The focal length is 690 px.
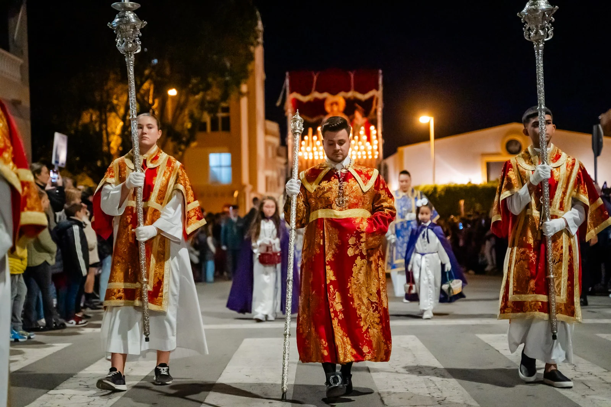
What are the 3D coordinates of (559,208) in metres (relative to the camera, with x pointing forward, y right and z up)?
(5.60, 2.06, -0.04)

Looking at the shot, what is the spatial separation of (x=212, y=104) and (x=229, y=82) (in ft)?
5.59

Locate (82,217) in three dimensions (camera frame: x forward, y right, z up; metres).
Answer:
(10.24, -3.30, -0.20)

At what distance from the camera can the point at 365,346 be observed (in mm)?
5160

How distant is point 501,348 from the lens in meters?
7.05

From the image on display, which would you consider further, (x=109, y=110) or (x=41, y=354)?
(x=109, y=110)

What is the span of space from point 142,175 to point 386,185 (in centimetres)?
191

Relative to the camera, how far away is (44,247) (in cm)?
884

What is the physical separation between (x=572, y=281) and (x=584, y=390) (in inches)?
34.3

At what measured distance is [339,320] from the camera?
5188 mm

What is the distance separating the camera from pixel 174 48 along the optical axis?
2198 centimetres

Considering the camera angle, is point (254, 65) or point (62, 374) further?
point (254, 65)

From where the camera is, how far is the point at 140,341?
5.55m

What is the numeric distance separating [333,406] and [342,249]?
3.78ft

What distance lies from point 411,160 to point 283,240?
107ft

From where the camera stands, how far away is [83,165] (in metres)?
21.7

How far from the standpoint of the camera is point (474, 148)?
138 feet

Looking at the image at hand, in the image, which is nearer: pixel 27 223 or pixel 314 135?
pixel 27 223

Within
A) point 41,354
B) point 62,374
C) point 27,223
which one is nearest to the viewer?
point 27,223

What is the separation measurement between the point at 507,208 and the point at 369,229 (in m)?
1.31

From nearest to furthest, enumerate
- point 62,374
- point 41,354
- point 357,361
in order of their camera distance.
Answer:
point 357,361 < point 62,374 < point 41,354

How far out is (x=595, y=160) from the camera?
14586 millimetres

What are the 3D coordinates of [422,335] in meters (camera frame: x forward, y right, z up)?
(8.16, 1.39, -1.55)
